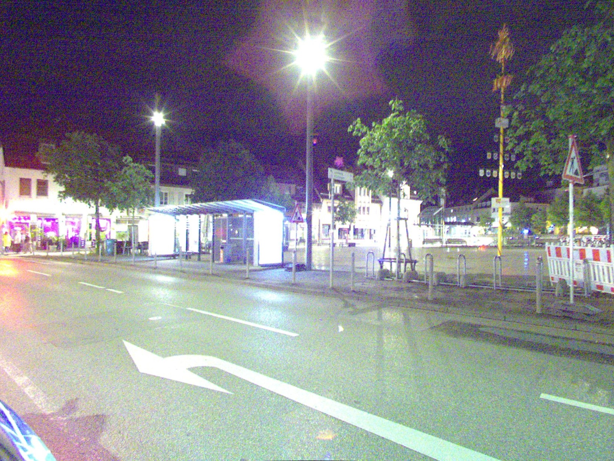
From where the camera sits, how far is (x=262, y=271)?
14151 mm

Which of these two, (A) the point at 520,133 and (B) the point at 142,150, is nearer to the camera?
(A) the point at 520,133

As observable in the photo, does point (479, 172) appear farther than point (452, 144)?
Yes

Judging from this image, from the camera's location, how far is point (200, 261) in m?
19.7

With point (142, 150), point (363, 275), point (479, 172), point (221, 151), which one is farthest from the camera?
point (142, 150)

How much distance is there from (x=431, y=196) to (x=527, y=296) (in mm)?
5453

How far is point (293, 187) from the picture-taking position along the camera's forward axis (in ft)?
168

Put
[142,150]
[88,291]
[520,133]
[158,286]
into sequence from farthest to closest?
[142,150]
[158,286]
[88,291]
[520,133]

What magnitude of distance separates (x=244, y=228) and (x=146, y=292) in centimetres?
756

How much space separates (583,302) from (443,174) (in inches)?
192

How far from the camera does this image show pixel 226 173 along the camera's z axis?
3181 centimetres

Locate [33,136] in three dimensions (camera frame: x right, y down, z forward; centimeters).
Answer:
(-2543, -845, 3610)

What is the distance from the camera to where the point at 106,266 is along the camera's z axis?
17914 millimetres

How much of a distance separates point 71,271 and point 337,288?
11.9 meters

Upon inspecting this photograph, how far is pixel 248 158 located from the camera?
32.7 m

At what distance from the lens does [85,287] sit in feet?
34.5

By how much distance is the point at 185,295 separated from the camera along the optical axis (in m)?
9.26

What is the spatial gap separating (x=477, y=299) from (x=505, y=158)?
18.0 m

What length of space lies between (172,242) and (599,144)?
1880 centimetres

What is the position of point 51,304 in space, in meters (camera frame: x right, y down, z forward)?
(-5.26, 1.48, 8.01)

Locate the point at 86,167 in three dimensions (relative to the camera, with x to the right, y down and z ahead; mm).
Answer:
(-14260, -3975, 25140)

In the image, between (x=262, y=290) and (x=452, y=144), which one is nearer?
(x=262, y=290)

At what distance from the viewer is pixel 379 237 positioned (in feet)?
199
